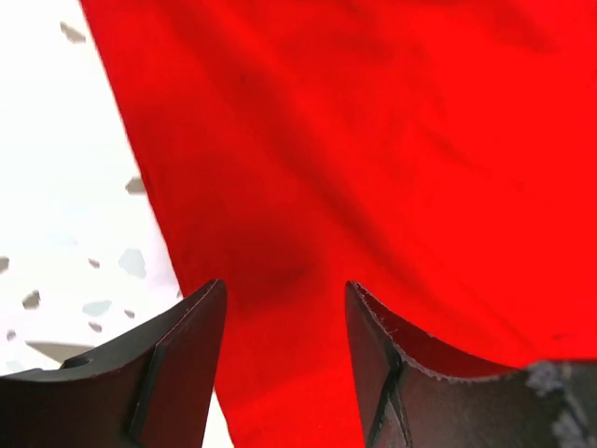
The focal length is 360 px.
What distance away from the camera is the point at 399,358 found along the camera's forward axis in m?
0.073

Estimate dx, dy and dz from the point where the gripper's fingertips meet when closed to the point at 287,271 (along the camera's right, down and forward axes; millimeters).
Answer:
(0, -4, 24)

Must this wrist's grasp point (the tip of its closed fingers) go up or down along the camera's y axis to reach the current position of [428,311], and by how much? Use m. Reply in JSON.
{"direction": "down", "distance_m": 0.020}

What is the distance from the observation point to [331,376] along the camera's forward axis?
19.6 cm

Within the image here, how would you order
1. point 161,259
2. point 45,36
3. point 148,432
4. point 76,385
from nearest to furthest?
point 76,385, point 148,432, point 45,36, point 161,259

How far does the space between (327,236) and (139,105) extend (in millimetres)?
96

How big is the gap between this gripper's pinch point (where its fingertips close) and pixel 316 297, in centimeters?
3.5

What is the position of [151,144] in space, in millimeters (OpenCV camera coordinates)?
(-62, -34, 147)

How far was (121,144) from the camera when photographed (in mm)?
146

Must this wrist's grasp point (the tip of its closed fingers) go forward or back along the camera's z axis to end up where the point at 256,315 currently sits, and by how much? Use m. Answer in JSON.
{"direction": "forward", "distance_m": 0.030}

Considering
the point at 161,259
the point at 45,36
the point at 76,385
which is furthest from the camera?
the point at 161,259

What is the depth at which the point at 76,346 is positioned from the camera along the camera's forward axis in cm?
17.3

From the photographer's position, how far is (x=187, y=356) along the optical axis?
9.6 cm

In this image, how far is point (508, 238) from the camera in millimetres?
183

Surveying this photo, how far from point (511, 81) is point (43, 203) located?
207mm

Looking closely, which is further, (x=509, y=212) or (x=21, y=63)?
(x=509, y=212)

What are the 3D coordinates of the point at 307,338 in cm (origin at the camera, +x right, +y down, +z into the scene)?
(0.1, 5.7, 18.6)

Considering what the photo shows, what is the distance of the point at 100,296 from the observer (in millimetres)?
166

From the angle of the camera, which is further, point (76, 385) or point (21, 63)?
point (21, 63)

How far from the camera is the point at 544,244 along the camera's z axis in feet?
0.614

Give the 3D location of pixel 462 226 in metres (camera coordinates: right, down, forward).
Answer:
(0.077, 0.000, 0.177)

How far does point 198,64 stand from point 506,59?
0.130 m

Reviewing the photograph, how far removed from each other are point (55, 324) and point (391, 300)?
0.161 meters

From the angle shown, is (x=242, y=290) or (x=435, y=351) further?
(x=242, y=290)

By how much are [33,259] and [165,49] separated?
0.107 m

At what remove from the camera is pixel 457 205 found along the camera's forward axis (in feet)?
0.569
